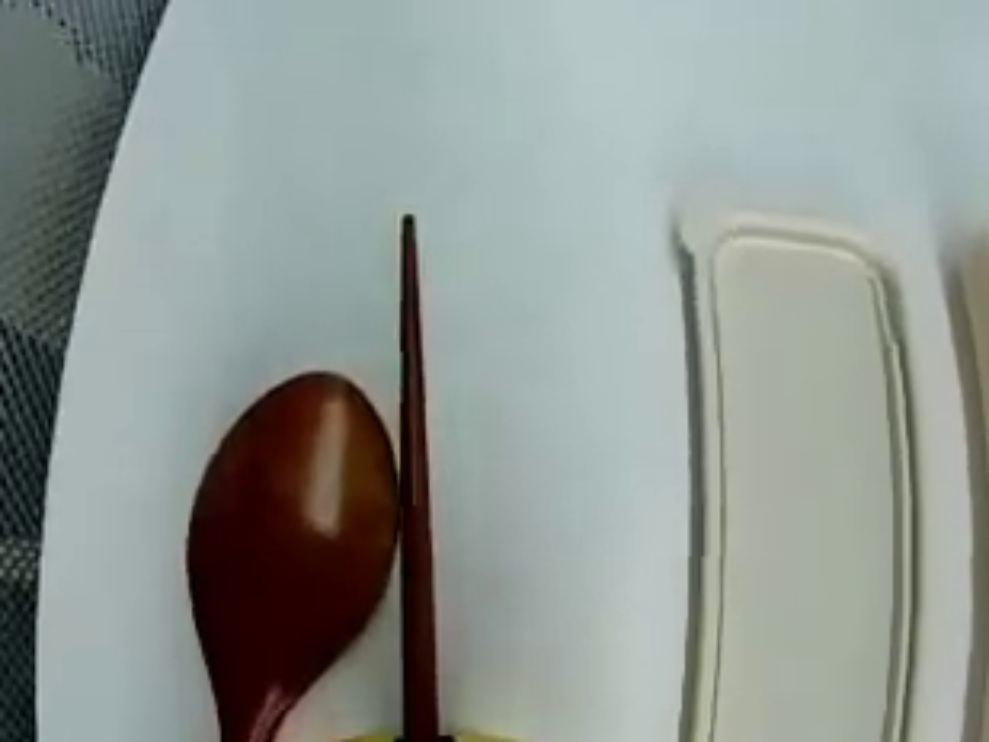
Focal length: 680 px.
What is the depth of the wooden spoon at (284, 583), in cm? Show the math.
True size: about 3.8 cm
Edges: (190, 583), (385, 583)
Apparent size = 385 - 190 = 195 px
Distance from the camera = focal length * true size / apparent size = 680 * 3.8 / 195 = 13.3 cm
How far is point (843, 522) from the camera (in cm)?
12.5
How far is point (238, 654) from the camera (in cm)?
12.1
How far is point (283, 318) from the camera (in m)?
0.145
